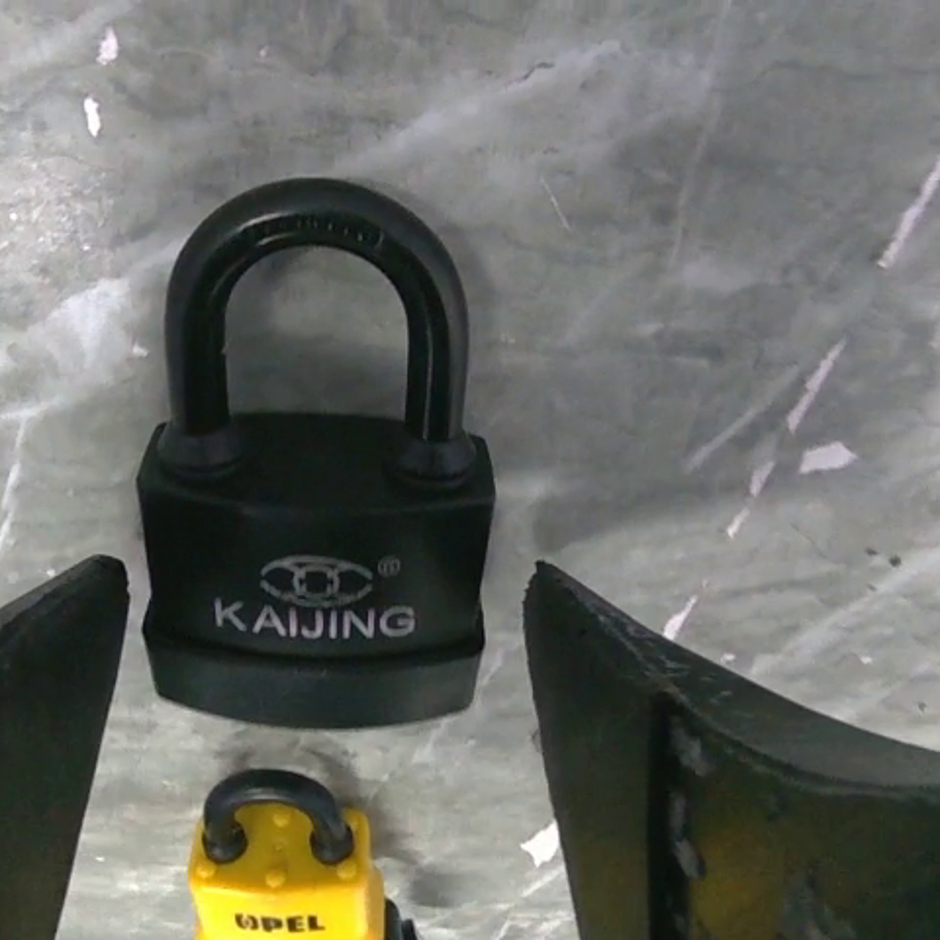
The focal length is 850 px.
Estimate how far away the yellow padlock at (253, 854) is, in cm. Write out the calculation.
Physical size ≈ 4.4 cm
Endpoints: (190, 854), (371, 854)
Apparent size = 371 - 190 = 181 px
Distance = focal length * physical size / apparent size = 850 * 4.4 / 181 = 20.7 cm
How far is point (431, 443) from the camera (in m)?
0.123
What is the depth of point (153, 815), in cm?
22.7
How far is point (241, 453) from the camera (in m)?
0.126
